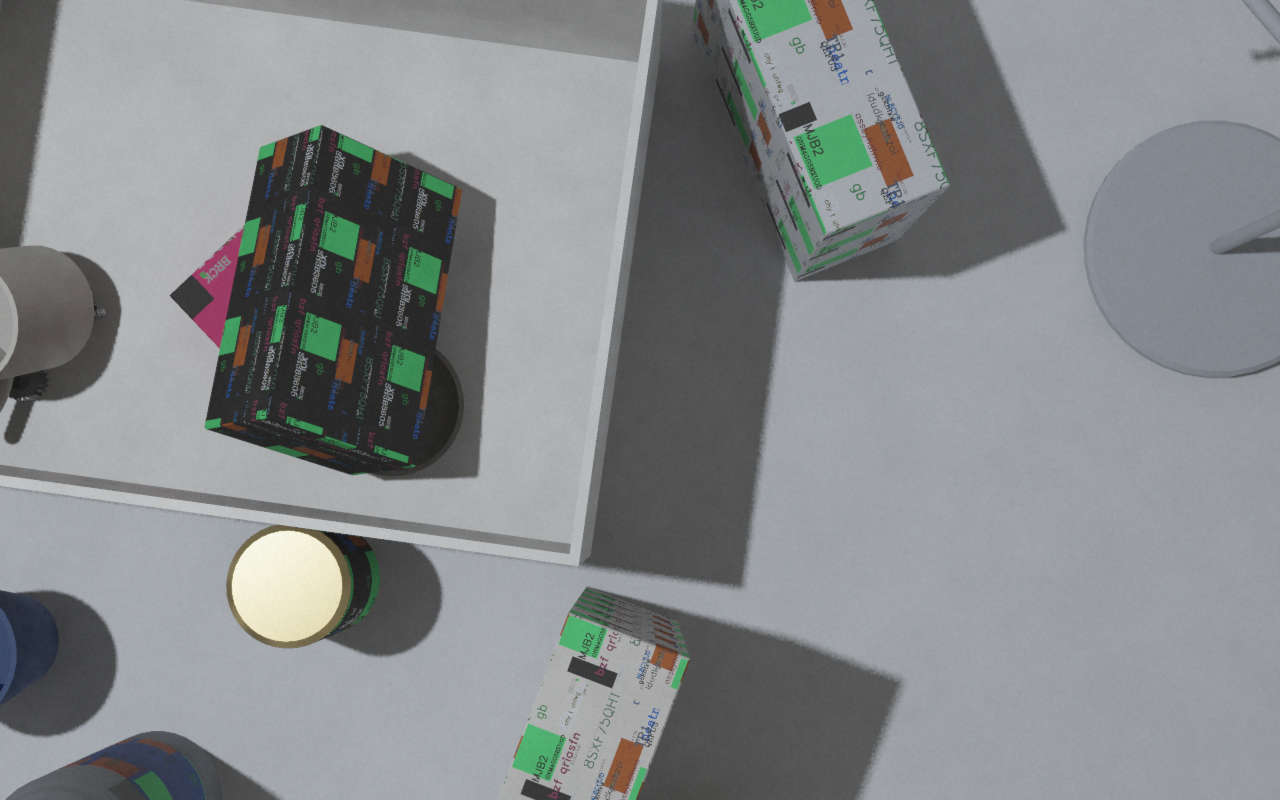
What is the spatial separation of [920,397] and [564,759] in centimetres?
39.2

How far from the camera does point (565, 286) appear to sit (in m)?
1.137

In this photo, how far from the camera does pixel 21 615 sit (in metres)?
1.052

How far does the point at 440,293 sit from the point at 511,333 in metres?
0.076

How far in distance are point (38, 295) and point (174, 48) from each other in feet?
0.617

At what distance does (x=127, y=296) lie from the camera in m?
1.137

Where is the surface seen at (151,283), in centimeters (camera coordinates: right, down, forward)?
(-29.0, -6.9, 113.7)

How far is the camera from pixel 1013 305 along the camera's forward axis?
3.738ft

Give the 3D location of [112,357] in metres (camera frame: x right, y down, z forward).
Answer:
(-0.313, -0.025, 1.135)

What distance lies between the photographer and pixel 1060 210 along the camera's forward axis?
1.143 meters

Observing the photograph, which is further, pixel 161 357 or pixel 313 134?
pixel 161 357

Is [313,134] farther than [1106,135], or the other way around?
[1106,135]

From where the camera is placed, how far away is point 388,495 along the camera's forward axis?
3.708ft

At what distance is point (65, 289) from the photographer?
107.6cm

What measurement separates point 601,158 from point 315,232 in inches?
7.96

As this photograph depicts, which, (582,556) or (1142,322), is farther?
(1142,322)

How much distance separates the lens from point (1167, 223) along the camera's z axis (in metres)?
1.128

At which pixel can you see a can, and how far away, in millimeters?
(301, 584), 1009 millimeters
